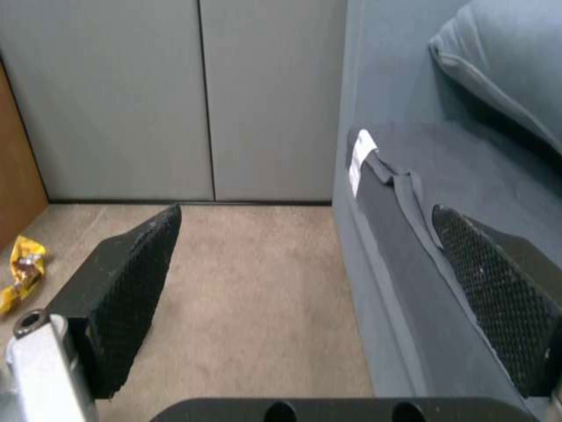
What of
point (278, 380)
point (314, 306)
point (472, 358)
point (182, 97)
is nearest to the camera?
point (472, 358)

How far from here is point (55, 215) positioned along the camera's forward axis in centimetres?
91.8

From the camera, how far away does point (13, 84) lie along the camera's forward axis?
0.830m

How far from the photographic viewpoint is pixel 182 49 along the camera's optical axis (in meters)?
0.786

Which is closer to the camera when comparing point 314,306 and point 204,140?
point 314,306

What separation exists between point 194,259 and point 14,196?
581 millimetres

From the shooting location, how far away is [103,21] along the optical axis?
2.499 feet

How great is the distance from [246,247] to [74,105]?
0.615 m

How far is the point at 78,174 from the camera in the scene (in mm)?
942

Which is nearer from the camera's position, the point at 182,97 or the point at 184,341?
the point at 184,341

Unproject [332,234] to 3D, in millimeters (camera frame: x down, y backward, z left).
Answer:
(51, -840, -153)

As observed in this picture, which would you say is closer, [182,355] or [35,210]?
[182,355]

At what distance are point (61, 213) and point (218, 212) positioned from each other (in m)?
0.514

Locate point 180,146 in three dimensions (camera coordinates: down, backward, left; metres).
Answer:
(-0.153, -0.902, 0.319)

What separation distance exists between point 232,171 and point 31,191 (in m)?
0.635

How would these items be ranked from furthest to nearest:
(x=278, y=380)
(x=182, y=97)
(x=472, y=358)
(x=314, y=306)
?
(x=182, y=97), (x=314, y=306), (x=278, y=380), (x=472, y=358)

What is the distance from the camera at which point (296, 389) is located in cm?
50.4

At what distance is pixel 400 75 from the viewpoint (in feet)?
2.046

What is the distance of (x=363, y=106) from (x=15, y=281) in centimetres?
85.9

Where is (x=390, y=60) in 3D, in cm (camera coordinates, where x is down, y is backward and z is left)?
(-24.5, -61.3, -23.7)

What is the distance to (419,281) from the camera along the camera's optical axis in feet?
1.017

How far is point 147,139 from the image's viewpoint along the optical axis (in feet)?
2.928

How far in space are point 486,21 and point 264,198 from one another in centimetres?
66.4
